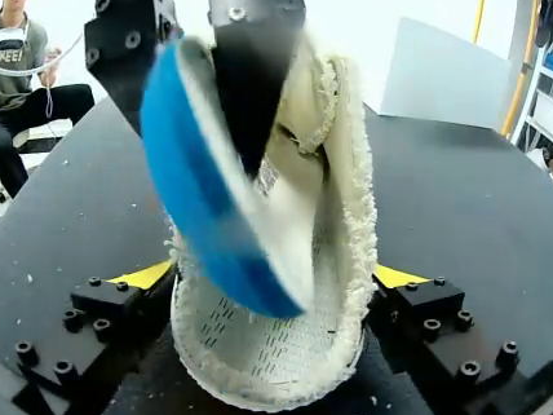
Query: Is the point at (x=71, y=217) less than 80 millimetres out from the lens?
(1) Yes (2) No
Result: 2
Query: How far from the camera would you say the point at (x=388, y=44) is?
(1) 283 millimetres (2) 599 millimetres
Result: 1
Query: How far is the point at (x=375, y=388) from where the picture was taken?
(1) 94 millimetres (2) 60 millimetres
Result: 1
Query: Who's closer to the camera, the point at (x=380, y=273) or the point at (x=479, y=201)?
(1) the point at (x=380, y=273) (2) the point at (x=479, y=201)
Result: 1
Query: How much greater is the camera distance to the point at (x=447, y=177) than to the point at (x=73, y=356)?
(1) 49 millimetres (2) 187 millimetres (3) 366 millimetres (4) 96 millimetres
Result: 2
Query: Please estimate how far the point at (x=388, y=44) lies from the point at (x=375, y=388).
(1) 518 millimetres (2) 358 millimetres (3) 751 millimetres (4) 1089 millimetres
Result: 2
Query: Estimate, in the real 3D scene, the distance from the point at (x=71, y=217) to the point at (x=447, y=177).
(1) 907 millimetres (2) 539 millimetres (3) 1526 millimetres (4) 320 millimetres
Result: 4
